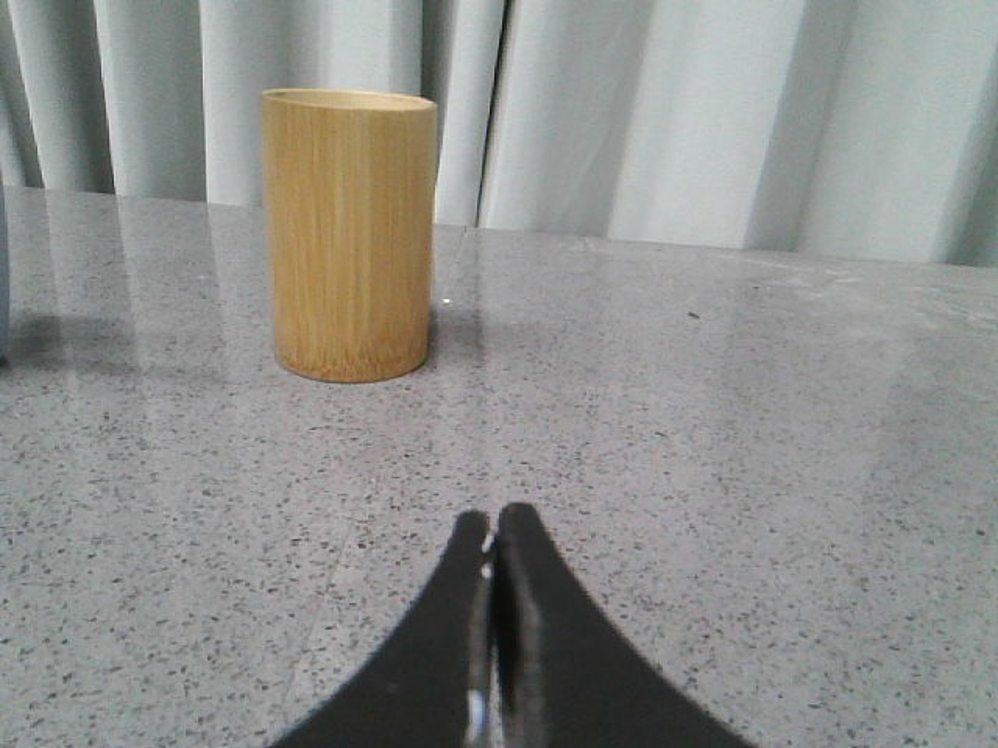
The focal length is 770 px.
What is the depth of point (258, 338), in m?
0.41
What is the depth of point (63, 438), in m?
0.31
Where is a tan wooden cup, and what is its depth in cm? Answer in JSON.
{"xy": [348, 155], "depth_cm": 32.7}
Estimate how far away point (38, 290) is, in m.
0.46
